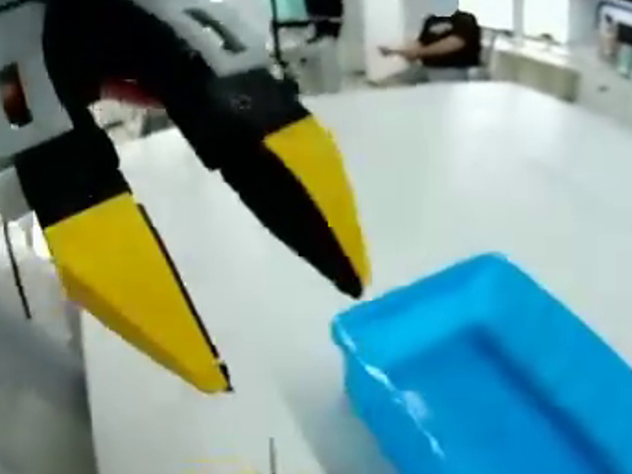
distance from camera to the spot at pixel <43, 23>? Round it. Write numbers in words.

eight centimetres

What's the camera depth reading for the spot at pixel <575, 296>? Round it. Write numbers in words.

twenty-seven centimetres

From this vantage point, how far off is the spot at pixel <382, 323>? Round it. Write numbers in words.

twenty centimetres

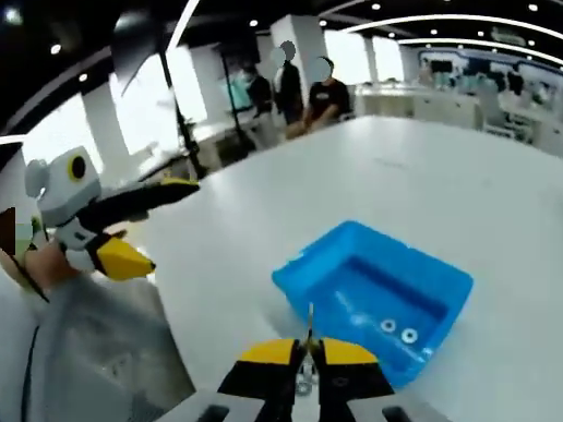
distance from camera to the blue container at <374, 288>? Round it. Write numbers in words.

twenty-four centimetres

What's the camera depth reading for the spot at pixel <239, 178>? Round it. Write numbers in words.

seventy centimetres

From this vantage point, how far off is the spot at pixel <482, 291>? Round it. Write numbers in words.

eighteen centimetres

